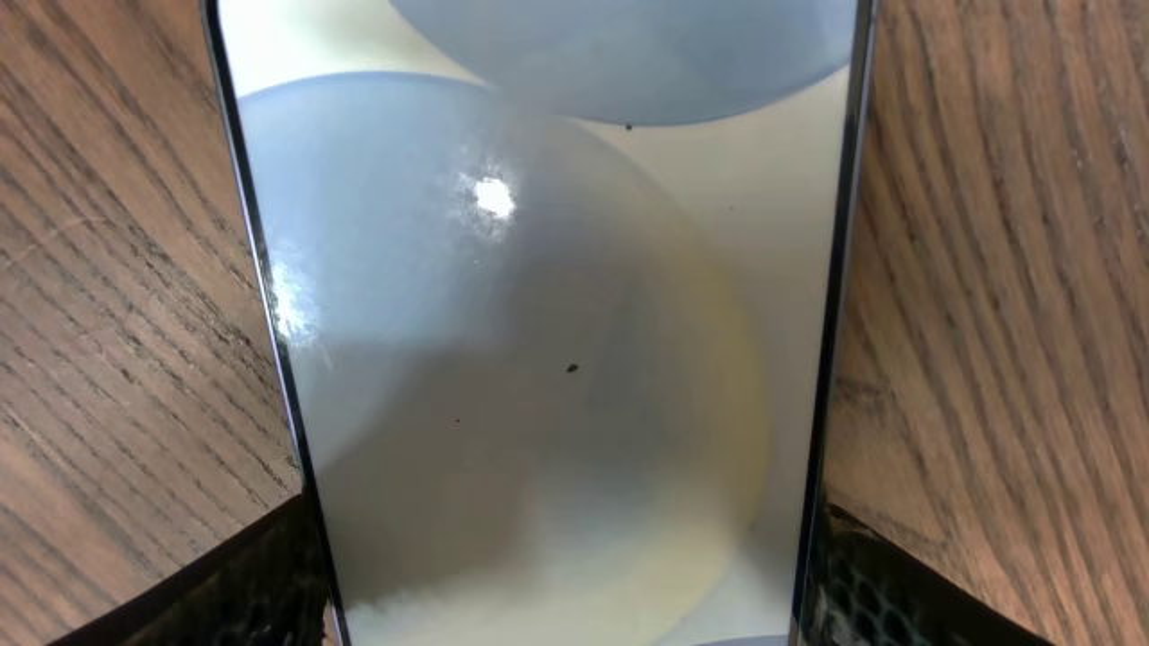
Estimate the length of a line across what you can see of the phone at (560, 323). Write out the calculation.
Real span ≈ 7.3 cm
Edges: (270, 323), (837, 323)
Span in pixels = 837 - 270 = 567 px
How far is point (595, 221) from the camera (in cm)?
7.0
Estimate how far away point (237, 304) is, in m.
0.089
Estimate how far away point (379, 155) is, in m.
0.067
